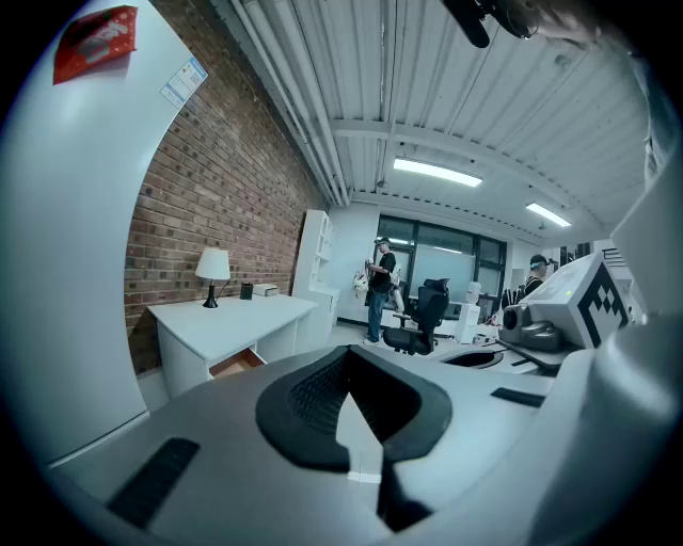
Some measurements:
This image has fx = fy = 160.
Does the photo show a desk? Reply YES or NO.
YES
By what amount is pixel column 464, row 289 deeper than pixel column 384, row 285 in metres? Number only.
0.70
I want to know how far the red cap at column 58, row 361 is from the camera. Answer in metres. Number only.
not in frame
